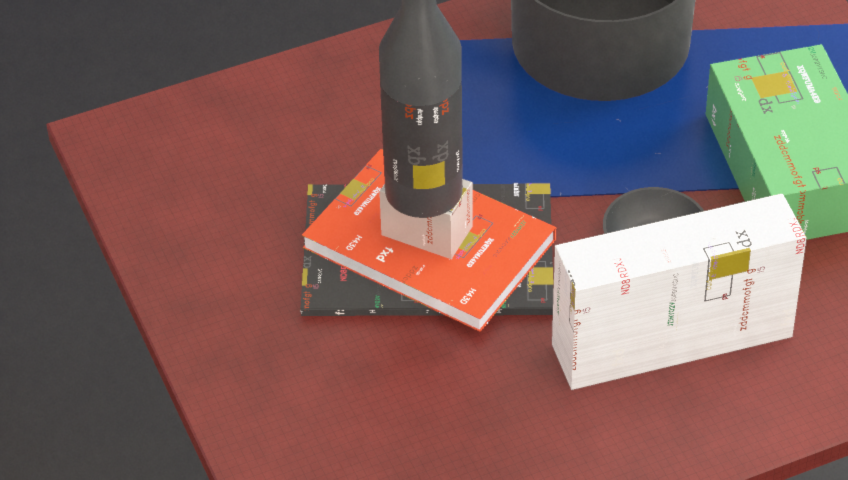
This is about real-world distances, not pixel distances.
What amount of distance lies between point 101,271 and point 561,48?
96.5cm

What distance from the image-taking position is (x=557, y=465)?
224.9cm

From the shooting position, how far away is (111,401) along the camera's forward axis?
3114 mm

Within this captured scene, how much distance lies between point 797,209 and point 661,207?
0.141m

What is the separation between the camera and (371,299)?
2377 mm

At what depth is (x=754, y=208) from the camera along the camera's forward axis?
2.270m

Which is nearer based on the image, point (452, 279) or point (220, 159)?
point (452, 279)

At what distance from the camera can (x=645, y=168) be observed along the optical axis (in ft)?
8.221

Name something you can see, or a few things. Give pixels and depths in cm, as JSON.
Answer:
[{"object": "book", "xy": [425, 273], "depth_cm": 237.3}]

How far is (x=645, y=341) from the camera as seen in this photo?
2288 mm

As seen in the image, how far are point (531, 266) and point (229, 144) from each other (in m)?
0.365

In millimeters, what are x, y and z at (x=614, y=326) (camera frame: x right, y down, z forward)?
(178, 81, 2258)

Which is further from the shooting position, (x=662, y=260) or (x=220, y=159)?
(x=220, y=159)

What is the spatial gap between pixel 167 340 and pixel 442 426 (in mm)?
290

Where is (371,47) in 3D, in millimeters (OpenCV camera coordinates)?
(-57, -210, 2642)

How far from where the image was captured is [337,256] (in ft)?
7.884

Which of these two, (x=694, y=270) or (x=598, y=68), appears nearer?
(x=694, y=270)

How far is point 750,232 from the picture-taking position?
224.9 cm
